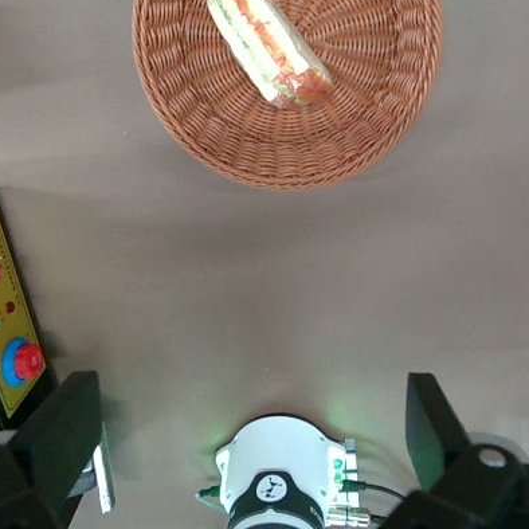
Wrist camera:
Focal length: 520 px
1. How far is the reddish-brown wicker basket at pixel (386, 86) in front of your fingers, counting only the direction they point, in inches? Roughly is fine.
16 inches
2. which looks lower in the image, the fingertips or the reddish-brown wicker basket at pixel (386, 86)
The fingertips
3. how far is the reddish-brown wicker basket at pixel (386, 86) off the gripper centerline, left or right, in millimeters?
Right 107 millimeters
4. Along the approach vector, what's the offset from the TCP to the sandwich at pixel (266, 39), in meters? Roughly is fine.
0.31 meters
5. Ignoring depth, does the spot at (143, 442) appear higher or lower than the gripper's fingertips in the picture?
Lower
